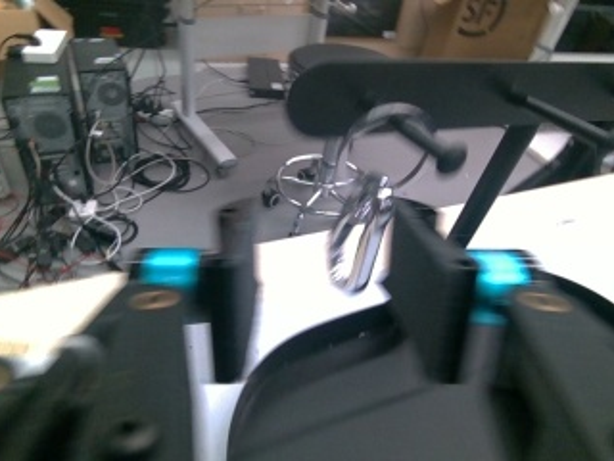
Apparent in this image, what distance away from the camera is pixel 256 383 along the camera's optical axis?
239 millimetres

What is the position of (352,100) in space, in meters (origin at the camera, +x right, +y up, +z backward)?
(0.014, 0.040, -0.128)

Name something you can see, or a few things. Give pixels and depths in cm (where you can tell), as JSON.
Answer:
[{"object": "black rack", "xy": [495, 91], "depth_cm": 15.3}, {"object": "clip", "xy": [357, 239]}]

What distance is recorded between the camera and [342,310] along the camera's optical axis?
31.8 cm

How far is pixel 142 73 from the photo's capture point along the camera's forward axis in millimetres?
2020

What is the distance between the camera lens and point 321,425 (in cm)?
23.8

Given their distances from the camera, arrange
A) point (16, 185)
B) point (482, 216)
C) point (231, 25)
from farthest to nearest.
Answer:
point (231, 25)
point (16, 185)
point (482, 216)

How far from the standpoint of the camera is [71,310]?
28.0 centimetres

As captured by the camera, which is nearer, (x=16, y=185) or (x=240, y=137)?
(x=16, y=185)

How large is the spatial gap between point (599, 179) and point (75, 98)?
1.260 metres

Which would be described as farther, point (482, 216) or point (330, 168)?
point (330, 168)

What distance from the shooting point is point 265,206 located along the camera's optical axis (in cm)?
137.7

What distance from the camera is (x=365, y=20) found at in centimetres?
260.7

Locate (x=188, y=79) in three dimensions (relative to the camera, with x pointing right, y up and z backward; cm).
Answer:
(-44.2, 56.4, -153.7)

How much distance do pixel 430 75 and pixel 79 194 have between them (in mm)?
1342

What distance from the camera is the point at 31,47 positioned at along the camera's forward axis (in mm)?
1189

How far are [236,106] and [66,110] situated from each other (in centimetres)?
92.8

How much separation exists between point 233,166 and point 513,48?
185.7 cm
